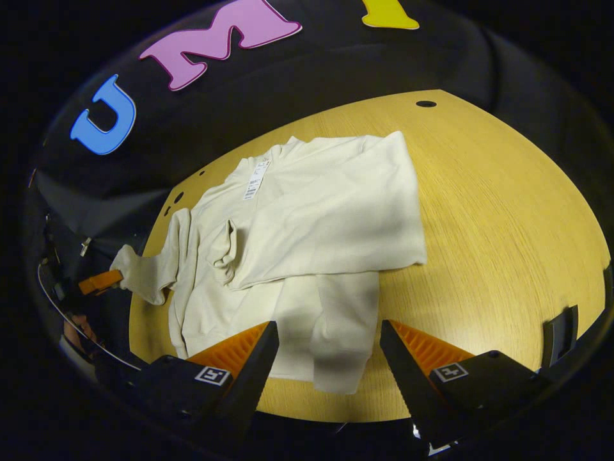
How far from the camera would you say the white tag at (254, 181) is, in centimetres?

42cm

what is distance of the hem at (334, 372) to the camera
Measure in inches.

6in

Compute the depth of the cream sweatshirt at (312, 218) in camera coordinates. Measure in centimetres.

27cm

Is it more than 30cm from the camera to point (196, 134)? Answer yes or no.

yes

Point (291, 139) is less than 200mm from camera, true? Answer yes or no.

no

